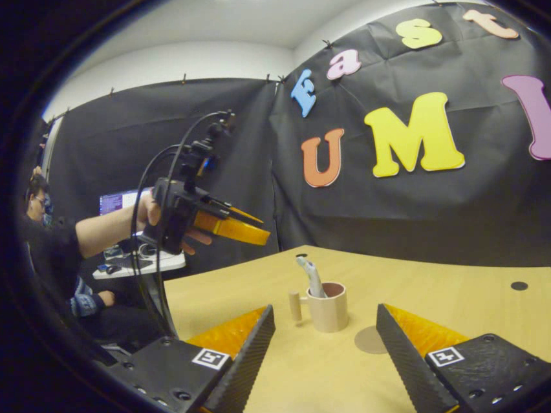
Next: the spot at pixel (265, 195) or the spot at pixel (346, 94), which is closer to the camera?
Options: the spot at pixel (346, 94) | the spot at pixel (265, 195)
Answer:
the spot at pixel (346, 94)
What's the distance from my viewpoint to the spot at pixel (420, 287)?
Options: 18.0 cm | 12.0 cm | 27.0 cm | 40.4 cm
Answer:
40.4 cm
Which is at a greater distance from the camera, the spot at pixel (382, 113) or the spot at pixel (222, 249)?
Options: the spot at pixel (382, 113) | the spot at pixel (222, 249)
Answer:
the spot at pixel (222, 249)
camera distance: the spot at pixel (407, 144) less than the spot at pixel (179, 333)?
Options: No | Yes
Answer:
No
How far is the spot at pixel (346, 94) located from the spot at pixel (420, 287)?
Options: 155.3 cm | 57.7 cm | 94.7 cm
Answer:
94.7 cm
